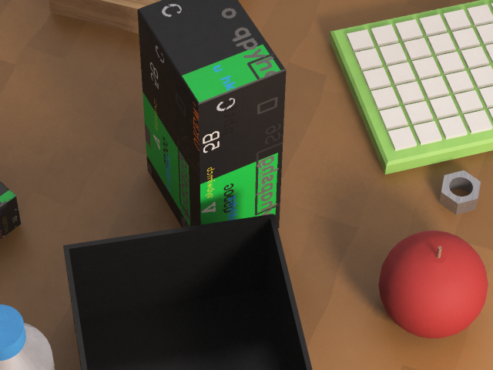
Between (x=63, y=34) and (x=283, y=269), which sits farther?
(x=63, y=34)

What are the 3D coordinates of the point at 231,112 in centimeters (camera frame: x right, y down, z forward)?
(-0.9, -4.4, 101.5)

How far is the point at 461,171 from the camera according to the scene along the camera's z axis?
1.159m

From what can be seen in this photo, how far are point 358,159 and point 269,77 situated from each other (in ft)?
0.633

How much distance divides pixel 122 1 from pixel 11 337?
0.364 m

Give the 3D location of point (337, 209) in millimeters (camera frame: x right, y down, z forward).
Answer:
(64, 17, 1156)

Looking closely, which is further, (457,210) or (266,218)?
(457,210)

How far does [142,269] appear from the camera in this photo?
3.494 feet

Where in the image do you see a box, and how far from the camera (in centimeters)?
(211, 110), 100.3 centimeters

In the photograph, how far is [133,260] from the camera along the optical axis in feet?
3.459

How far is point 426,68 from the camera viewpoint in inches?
47.62

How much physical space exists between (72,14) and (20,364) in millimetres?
376

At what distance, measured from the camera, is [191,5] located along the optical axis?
103.9 cm

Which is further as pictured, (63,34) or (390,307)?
(63,34)

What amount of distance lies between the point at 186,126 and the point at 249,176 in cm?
6.5

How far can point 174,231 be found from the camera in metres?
1.039

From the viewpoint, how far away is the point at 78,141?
118.9 cm

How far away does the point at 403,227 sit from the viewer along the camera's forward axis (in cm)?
114.7
